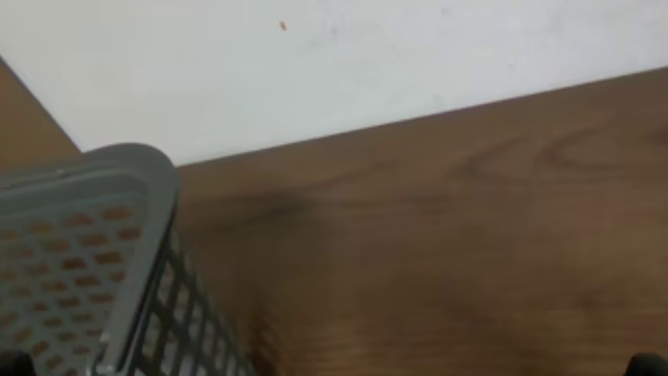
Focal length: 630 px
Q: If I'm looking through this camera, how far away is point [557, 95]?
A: 71.0 cm
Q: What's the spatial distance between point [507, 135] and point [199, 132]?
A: 38.1 cm
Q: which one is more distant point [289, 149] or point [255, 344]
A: point [289, 149]
